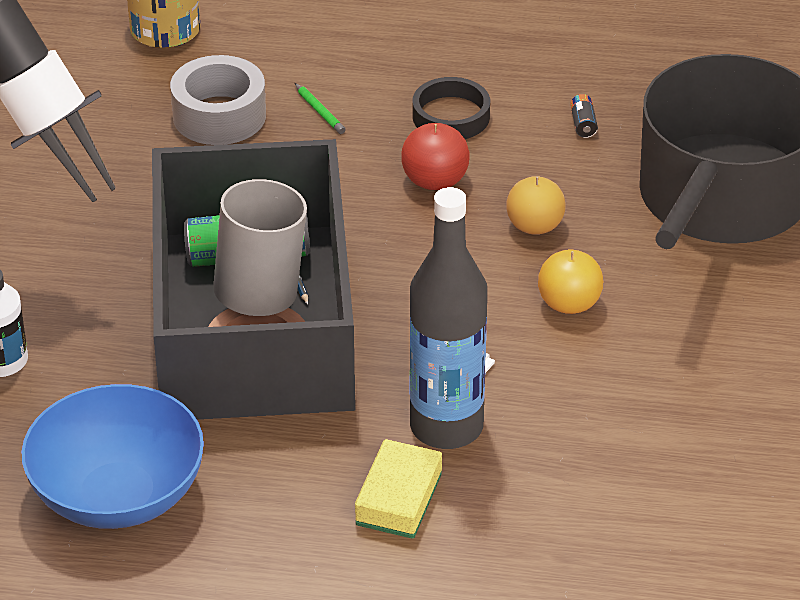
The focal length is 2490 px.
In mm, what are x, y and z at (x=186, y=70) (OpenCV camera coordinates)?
(-251, -270, 2924)

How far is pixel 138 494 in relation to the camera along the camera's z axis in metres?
2.479

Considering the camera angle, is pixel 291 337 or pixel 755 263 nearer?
pixel 291 337

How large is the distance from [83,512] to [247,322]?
13.84 inches

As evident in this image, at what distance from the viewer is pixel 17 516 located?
246.2 centimetres

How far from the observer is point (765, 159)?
2869 mm

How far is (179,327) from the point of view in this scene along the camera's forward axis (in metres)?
2.661

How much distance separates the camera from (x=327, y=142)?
270.8cm

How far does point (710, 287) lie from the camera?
2.712 metres

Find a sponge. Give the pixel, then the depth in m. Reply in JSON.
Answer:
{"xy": [398, 488], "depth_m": 2.445}

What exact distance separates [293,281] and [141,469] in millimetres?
263

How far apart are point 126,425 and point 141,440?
0.072ft

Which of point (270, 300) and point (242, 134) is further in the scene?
point (242, 134)

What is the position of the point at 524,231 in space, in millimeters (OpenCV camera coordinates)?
(138, -76, 2762)

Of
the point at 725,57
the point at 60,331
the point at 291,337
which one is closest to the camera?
the point at 291,337

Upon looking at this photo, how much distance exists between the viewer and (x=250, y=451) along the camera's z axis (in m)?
2.528

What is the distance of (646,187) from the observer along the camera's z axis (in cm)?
279.9

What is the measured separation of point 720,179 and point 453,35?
49.1cm
